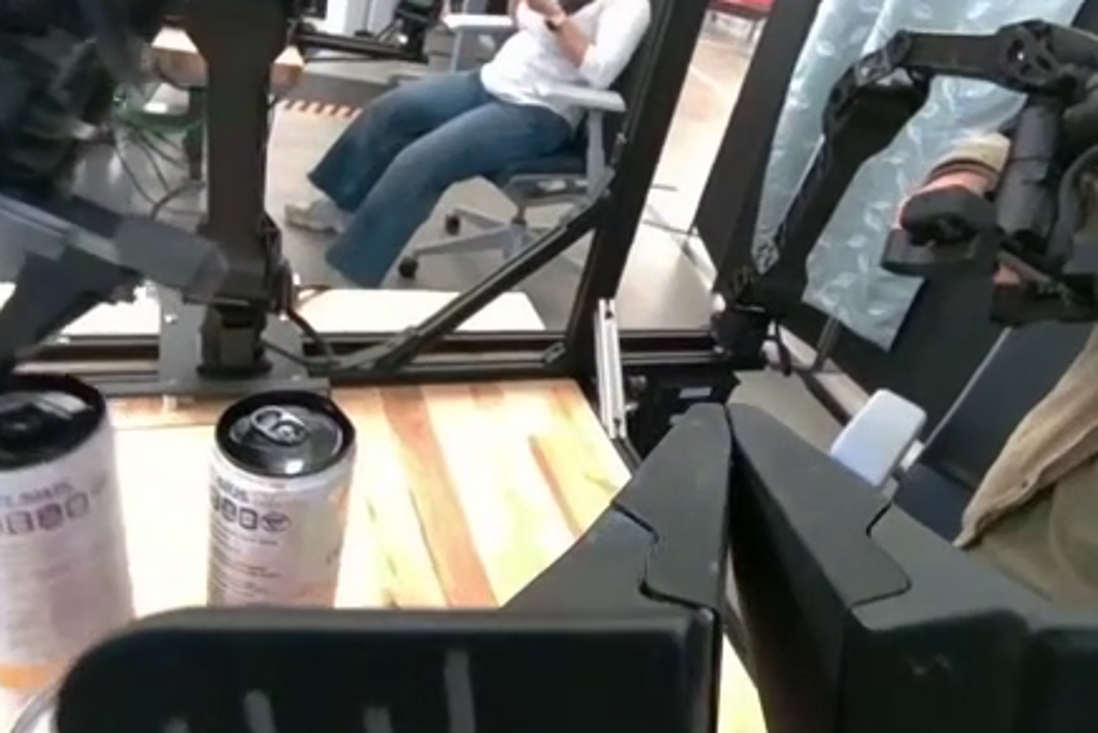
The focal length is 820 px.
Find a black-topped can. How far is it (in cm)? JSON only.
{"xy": [283, 434], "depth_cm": 33.7}
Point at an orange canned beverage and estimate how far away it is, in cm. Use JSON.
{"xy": [31, 510], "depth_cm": 28.1}
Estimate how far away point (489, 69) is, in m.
2.32
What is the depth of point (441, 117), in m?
2.36
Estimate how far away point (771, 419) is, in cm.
9.8
